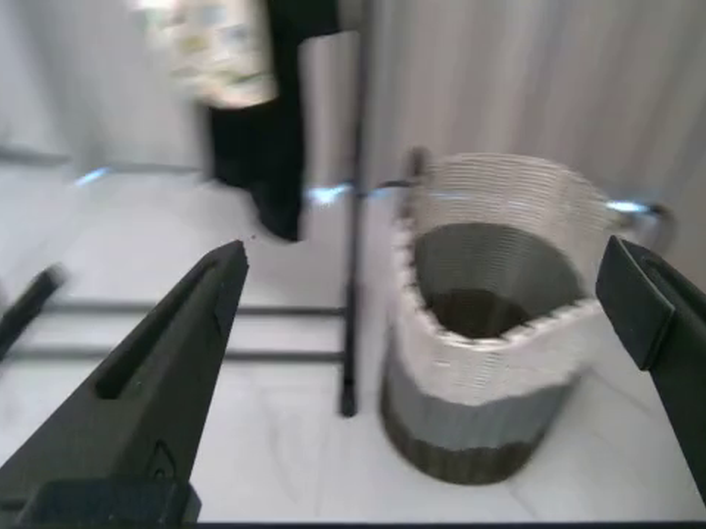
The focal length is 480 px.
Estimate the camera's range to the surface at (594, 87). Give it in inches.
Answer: 56.4 in.
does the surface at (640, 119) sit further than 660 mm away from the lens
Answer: Yes.
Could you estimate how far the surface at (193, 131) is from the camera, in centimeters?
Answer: 159.9 cm.
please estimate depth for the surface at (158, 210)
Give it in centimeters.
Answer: 147.8 cm.
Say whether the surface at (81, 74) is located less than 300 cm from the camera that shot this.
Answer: Yes.
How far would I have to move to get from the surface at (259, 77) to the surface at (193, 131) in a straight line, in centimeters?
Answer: 106.9 cm.
